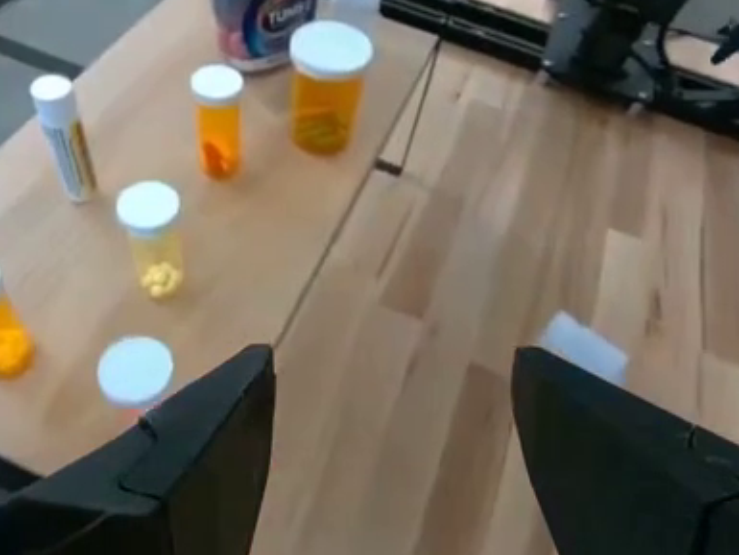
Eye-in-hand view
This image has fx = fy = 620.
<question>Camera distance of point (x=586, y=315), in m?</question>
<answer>It's 0.529 metres away.</answer>
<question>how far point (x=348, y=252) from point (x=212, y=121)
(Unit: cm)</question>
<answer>My estimate is 22.1 centimetres.</answer>
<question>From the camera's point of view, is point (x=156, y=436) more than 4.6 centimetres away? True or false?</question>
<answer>True.</answer>
